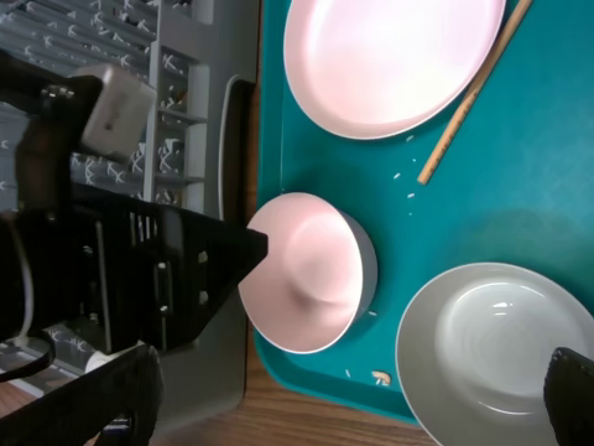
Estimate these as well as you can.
Input: gap between jaw tips and the white-pink plate at (384, 56) in centimetres?
Output: 28.1 cm
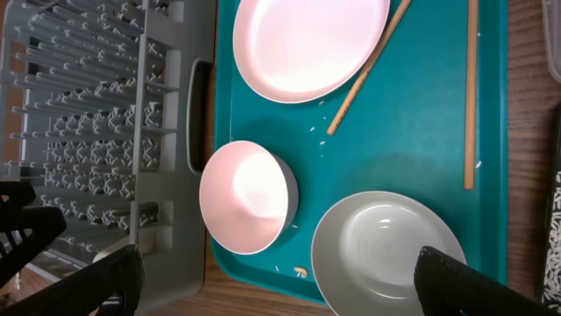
Input: gap between jaw tips and the white-pink plate at (307, 39) in centimetres?
Output: 28.2 cm
